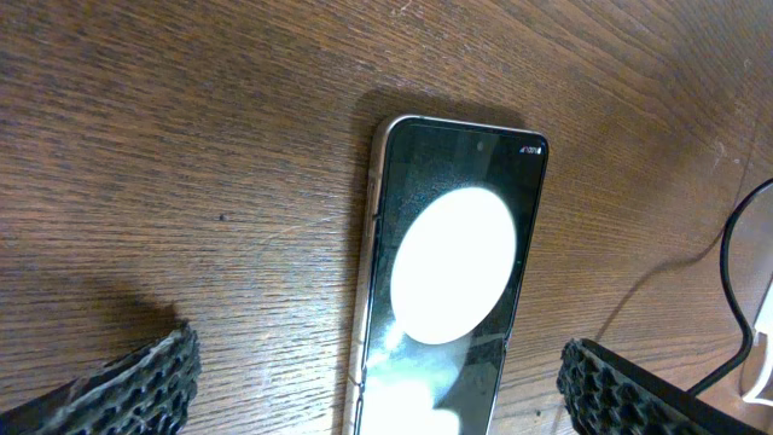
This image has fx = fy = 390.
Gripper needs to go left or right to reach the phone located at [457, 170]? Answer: right
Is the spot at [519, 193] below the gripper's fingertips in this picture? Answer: no
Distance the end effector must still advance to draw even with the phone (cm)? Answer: 4.6 cm
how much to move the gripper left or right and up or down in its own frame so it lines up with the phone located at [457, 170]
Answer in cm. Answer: 2.3 cm right, 3.1 cm up
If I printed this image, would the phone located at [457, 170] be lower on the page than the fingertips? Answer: no
